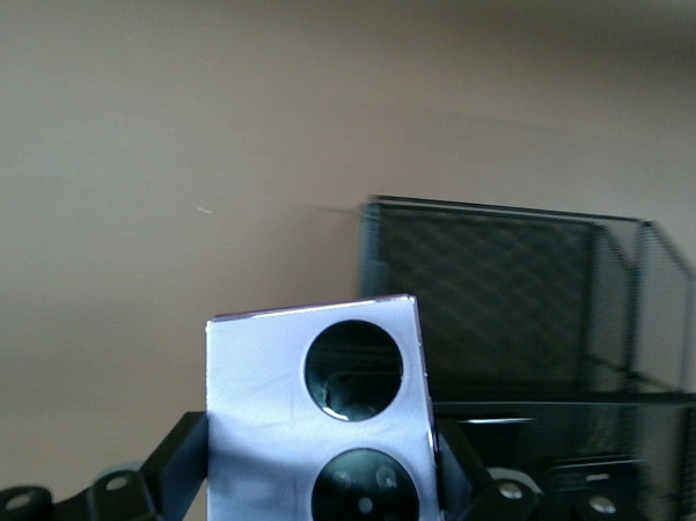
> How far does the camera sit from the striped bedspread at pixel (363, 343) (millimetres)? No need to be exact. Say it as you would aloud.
No striped bedspread in view.
> depth from camera for the point at (395, 102)
(Unit: millimetres) No need to be exact. Say it as you would aloud.
Four hundred twenty-two millimetres.
